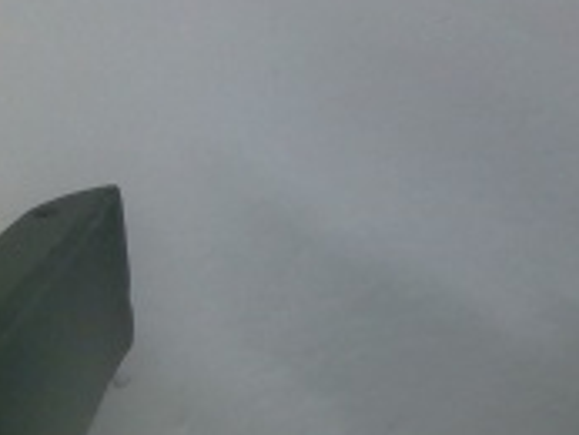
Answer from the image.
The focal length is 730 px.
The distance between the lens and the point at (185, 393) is 12.8 cm.
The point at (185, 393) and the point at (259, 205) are 3.6 cm apart.
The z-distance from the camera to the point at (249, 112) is 14.8 cm.
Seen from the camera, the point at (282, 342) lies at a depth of 12.9 cm.
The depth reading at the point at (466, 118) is 14.1 cm.
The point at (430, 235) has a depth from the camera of 13.3 cm.
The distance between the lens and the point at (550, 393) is 12.0 cm.
